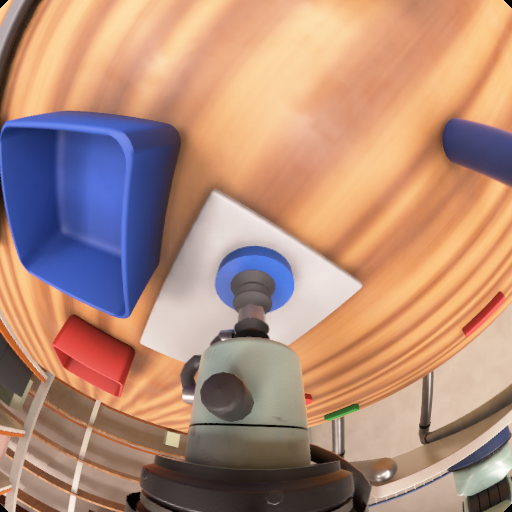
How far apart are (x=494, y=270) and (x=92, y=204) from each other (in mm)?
374

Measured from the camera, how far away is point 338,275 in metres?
0.123

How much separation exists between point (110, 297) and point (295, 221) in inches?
4.33

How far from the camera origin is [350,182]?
0.328 ft

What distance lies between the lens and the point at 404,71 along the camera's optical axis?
0.201 ft

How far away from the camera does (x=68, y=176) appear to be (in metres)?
0.092

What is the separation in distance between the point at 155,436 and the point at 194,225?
3256 millimetres

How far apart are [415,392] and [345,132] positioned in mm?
3621

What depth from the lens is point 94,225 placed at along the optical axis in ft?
0.366

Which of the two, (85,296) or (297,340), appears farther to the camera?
(297,340)

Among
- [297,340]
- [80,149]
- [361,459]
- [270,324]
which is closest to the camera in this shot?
[80,149]

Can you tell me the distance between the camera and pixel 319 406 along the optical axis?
308mm

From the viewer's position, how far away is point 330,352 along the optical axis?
191 millimetres

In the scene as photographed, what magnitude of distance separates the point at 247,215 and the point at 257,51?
3.19 inches

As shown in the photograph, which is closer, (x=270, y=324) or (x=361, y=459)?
(x=270, y=324)

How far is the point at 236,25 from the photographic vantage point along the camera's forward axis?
0.056m

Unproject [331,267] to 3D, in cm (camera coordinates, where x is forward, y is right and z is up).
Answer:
(12.0, 4.4, -0.7)

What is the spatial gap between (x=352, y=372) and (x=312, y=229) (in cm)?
21.4

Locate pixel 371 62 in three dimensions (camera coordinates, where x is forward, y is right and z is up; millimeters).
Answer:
(62, 56, 93)

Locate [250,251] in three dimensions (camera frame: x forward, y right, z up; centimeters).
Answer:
(10.8, -0.3, 0.2)

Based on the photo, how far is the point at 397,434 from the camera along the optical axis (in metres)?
1.842

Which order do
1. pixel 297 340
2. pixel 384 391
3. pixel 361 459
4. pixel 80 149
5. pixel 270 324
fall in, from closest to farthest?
pixel 80 149
pixel 270 324
pixel 297 340
pixel 384 391
pixel 361 459
